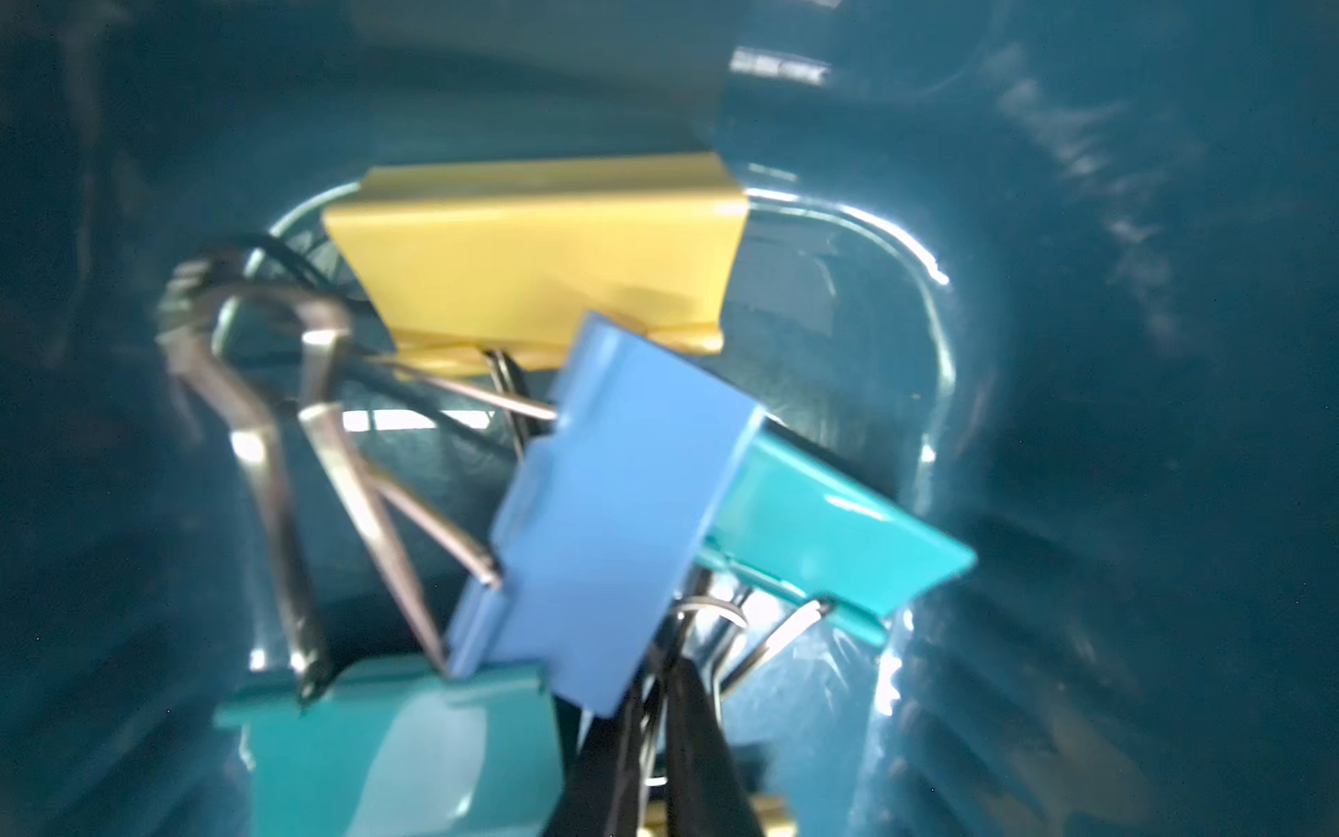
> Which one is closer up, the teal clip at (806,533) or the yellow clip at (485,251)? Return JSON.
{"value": "yellow clip"}
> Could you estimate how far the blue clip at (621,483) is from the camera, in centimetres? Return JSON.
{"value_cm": 7.2}
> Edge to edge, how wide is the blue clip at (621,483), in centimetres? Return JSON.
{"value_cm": 3.1}
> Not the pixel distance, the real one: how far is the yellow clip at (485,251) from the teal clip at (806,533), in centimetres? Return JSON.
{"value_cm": 7.2}
